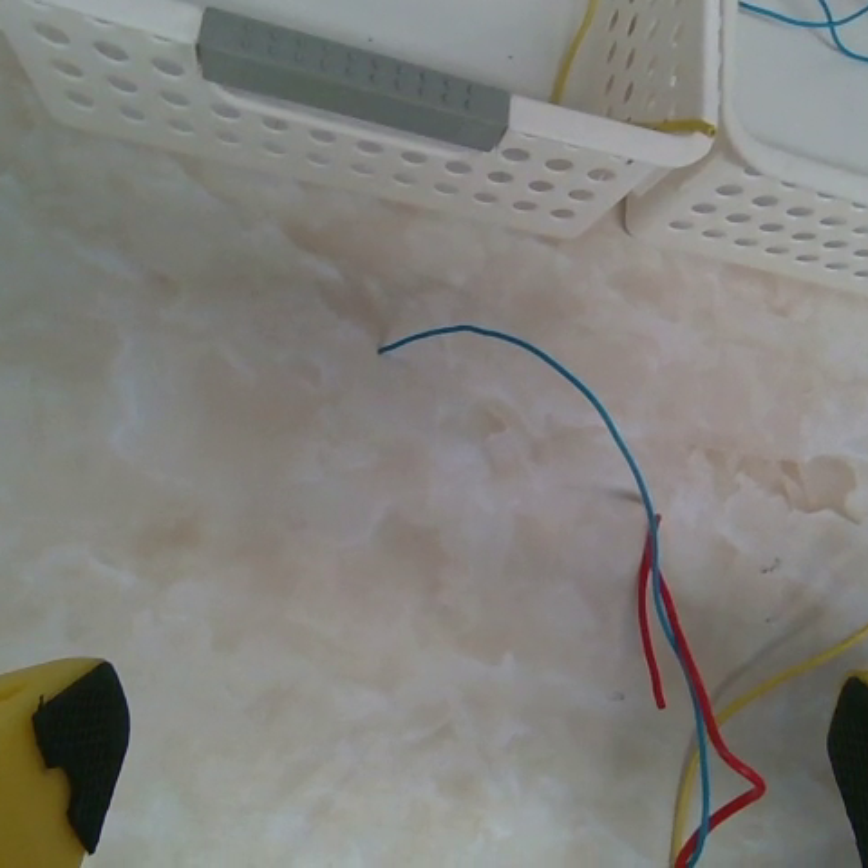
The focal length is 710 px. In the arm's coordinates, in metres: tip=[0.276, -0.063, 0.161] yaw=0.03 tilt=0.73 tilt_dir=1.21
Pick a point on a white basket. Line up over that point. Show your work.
White basket: pixel (838, 181)
Where the gripper would land: (327, 634)
Gap right in the image: about 0.140 m
Gap up in the image: about 0.140 m
Image right, in the arm's axes = (cos(yaw), sin(yaw)) = (cos(0.03), sin(0.03)) = (1.000, 0.030)
Image up, in the arm's axes = (-sin(yaw), cos(yaw)) = (-0.030, 1.000)
Move = gap right * image right + gap up * image up = 0.140 * (1.000, 0.030) + 0.140 * (-0.030, 1.000) = (0.136, 0.144) m
Goal = tip + move = (0.276, -0.063) + (0.136, 0.144) = (0.412, 0.081) m
Length of the move = sqrt(0.136^2 + 0.144^2) = 0.198 m
Lined up before moving (within 0.02 m)? 0.198 >= 0.02, so no
